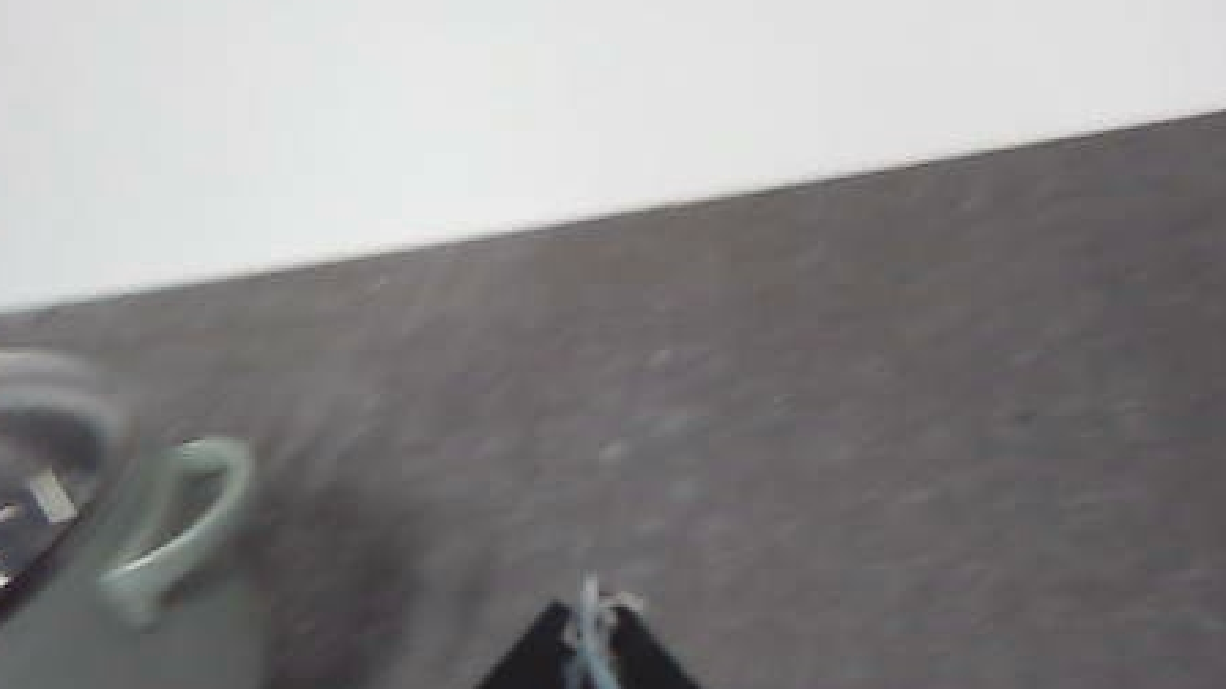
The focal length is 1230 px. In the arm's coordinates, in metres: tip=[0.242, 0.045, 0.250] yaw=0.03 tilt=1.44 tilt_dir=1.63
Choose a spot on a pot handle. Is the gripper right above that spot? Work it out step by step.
Pot handle: at (173, 526)
Where the gripper would land: below the picture
Offset right in the picture ~ -0.169 m
Offset up in the picture ~ 0.233 m
Picture right, in the arm's axes = (cos(yaw), sin(yaw)) = (cos(0.03), sin(0.03)) = (1.000, 0.030)
Picture up, in the arm's axes = (-sin(yaw), cos(yaw)) = (-0.030, 1.000)
Move = offset right * picture right + offset up * picture up = -0.169 * (1.000, 0.030) + 0.233 * (-0.030, 1.000) = (-0.176, 0.228) m
Target = tip + move = (0.242, 0.045) + (-0.176, 0.228) = (0.066, 0.273) m
Distance to move = sqrt((-0.176)**2 + 0.228**2) = 0.288 m
Lined up (within 0.02 m)? 0.288 >= 0.02, so no
